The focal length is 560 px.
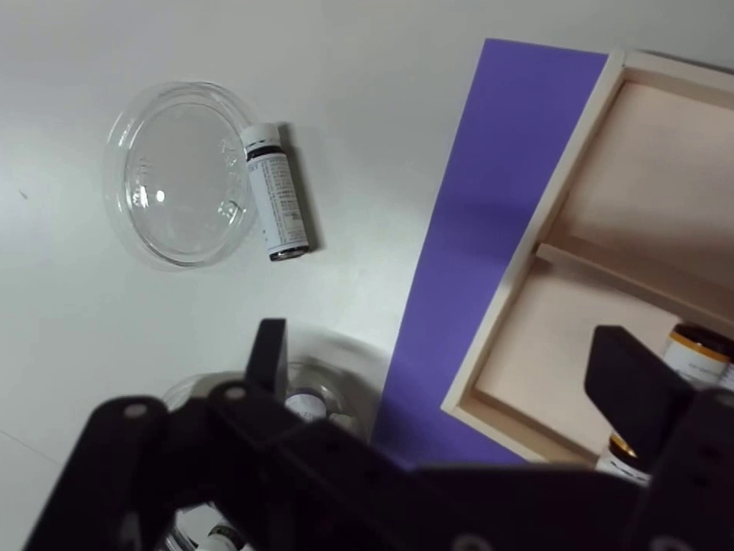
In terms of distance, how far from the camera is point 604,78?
0.790ft

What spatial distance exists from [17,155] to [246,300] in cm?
23.6

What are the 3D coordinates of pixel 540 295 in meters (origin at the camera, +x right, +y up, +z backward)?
(0.085, -0.010, -0.281)

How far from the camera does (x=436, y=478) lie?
9.0 centimetres

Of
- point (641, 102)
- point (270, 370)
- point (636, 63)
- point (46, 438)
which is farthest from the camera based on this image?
point (46, 438)

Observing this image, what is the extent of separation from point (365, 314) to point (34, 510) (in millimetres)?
354

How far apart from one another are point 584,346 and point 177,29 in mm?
308

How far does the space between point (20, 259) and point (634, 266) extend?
0.435 meters

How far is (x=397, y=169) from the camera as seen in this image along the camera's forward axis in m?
0.309

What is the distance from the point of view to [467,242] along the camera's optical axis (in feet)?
0.973

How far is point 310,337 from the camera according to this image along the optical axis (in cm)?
33.8

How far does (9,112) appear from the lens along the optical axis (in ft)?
1.393

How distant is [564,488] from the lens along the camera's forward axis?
9.3 cm

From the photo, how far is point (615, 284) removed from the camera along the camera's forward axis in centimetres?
24.9

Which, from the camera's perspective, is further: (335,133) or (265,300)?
(265,300)

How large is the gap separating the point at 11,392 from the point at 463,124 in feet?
1.383

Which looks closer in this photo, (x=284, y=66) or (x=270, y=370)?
(x=270, y=370)

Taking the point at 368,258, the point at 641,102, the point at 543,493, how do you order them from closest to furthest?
the point at 543,493, the point at 641,102, the point at 368,258

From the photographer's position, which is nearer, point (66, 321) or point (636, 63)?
point (636, 63)

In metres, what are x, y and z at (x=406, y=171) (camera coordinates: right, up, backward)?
(0.021, 0.056, -0.307)

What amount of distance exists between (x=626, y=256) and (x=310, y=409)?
0.171m

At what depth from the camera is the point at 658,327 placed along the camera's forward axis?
0.862ft

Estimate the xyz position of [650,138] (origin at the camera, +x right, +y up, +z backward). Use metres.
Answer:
(0.126, 0.061, -0.258)
